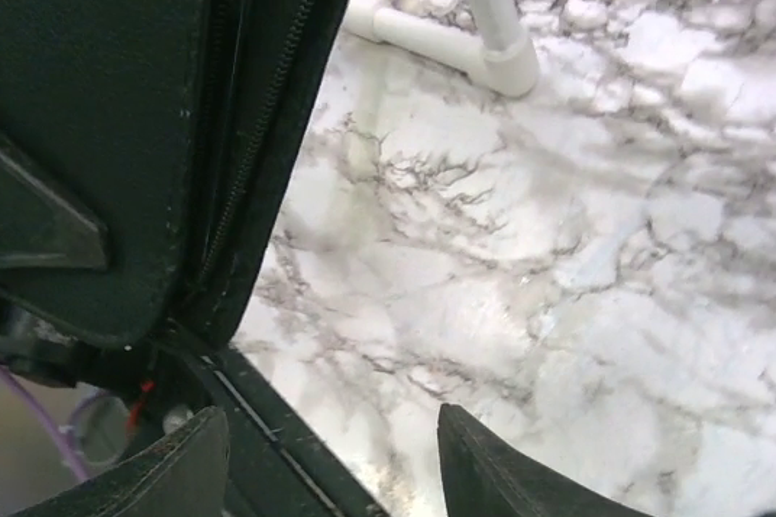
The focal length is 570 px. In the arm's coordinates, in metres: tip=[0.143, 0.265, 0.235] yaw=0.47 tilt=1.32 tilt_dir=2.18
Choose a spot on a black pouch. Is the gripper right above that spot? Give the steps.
Black pouch: at (162, 104)
Going straight down, the gripper lands at: (528, 511)
Gap right in the picture: about -0.013 m
Gap up in the picture: about 0.065 m
Picture right, in the arm's axes = (cos(yaw), sin(yaw)) = (cos(0.47), sin(0.47)) = (0.892, 0.453)
Picture up, in the arm's axes = (-sin(yaw), cos(yaw)) = (-0.453, 0.892)
Move = gap right * picture right + gap up * picture up = -0.013 * (0.892, 0.453) + 0.065 * (-0.453, 0.892) = (-0.041, 0.052) m
New position = tip + move = (0.143, 0.265) + (-0.041, 0.052) = (0.102, 0.317) m
Distance to move = sqrt((-0.041)^2 + 0.052^2) = 0.066 m
Lined up (within 0.02 m)? 0.066 >= 0.02, so no
